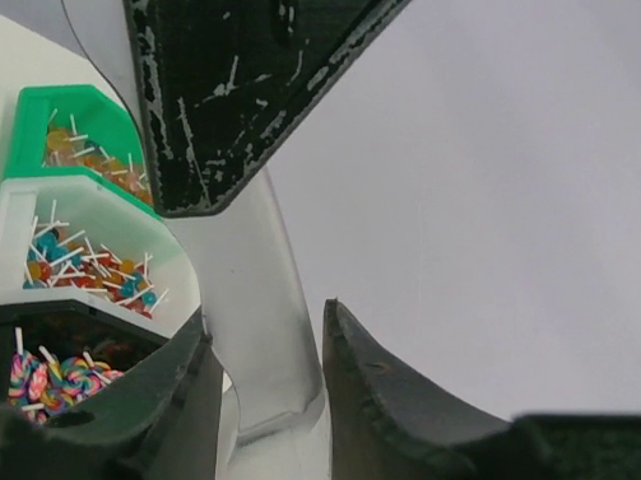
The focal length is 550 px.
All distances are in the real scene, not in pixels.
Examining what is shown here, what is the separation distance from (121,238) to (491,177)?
0.393m

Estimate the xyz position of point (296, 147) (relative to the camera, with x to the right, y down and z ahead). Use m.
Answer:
(-0.034, -0.123, 0.735)

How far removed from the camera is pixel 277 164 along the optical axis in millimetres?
743

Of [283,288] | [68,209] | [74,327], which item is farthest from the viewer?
[68,209]

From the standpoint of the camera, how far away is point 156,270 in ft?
1.786

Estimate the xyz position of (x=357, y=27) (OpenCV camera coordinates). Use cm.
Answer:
(0.6, -3.4, 8.9)

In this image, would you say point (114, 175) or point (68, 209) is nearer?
point (68, 209)

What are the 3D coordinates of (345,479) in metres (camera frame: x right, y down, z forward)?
(0.004, 0.042, 0.096)

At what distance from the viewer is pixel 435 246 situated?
62.8 centimetres

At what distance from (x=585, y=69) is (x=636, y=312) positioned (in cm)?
25.0

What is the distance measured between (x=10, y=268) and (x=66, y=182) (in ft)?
0.293

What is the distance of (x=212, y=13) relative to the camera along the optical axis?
0.083 m

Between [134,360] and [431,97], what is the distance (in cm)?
44.4

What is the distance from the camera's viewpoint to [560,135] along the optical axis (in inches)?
23.22

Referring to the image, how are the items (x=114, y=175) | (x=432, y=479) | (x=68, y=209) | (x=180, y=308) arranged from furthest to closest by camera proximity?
1. (x=114, y=175)
2. (x=180, y=308)
3. (x=68, y=209)
4. (x=432, y=479)

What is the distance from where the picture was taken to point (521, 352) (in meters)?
0.573

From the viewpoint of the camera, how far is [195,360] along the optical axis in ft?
0.325

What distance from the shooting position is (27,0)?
632 mm

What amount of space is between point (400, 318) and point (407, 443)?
1.912ft

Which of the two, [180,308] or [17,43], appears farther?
[17,43]

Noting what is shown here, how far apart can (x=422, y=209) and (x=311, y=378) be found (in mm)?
528

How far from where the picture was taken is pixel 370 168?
0.677 meters

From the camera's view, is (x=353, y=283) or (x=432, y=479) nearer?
(x=432, y=479)
